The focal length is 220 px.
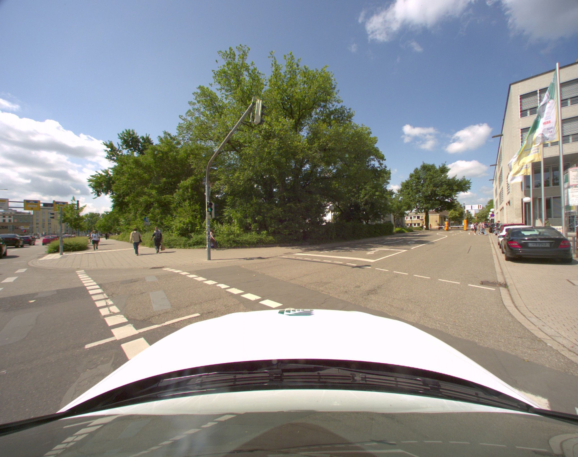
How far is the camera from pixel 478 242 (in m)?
17.6

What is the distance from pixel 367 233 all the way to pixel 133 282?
28.4 metres

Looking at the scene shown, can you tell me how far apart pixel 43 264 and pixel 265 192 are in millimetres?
15290

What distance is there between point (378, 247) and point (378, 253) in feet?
13.5

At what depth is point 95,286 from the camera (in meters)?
6.10

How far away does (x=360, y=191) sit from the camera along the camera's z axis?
1167 inches

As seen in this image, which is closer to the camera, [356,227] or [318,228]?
[318,228]

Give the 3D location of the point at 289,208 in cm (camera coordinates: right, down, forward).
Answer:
(-31, -159, 1897)

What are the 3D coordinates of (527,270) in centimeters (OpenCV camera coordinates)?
(772, 141, 714)

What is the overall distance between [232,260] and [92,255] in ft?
36.0

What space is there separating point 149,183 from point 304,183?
18232 mm

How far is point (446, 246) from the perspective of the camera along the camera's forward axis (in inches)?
609

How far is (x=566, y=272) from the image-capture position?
21.6ft

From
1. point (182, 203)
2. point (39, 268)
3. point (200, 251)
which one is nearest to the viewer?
point (39, 268)

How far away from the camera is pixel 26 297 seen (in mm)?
5239

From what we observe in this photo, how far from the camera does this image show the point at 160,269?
9134 mm

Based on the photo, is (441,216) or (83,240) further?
(441,216)

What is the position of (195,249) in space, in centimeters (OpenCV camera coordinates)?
(-754, 169, 1668)

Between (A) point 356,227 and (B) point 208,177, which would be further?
(A) point 356,227

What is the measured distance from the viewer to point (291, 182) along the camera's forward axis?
67.4ft

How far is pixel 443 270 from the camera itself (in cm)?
755

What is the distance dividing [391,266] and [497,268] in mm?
3668

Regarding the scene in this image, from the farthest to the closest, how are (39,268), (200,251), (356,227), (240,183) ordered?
(356,227) > (240,183) > (200,251) > (39,268)
